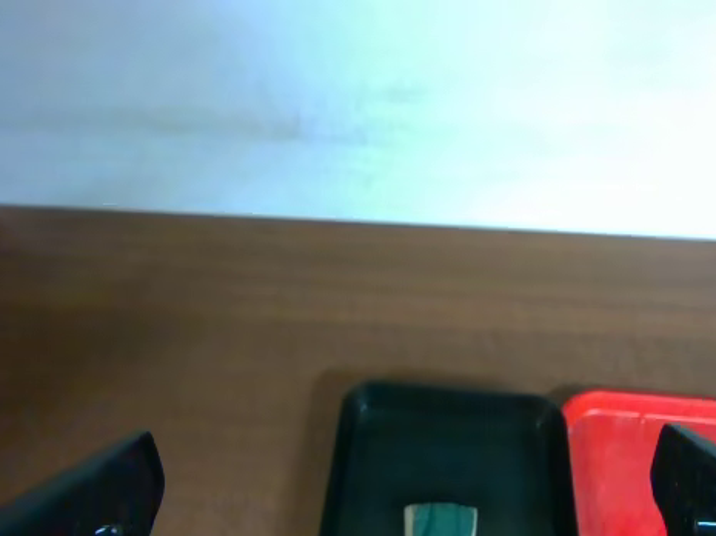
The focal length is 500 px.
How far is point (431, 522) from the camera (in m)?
0.371
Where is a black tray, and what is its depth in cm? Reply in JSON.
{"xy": [381, 464], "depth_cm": 42.5}
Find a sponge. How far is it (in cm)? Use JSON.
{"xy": [441, 529], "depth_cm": 36.9}
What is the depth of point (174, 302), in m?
0.538
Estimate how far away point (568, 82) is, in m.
0.469
